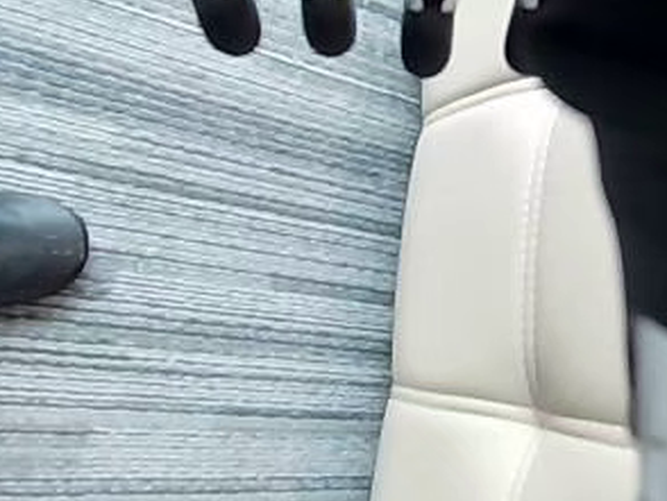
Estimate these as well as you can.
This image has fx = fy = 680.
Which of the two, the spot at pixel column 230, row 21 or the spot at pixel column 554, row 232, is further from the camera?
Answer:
the spot at pixel column 554, row 232
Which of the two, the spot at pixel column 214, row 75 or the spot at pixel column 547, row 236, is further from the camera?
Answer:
the spot at pixel column 214, row 75
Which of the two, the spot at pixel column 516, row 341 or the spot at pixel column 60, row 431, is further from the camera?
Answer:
the spot at pixel column 60, row 431
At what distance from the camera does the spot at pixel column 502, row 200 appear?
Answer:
35.0 centimetres
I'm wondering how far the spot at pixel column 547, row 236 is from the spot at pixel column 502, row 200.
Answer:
4.5 centimetres
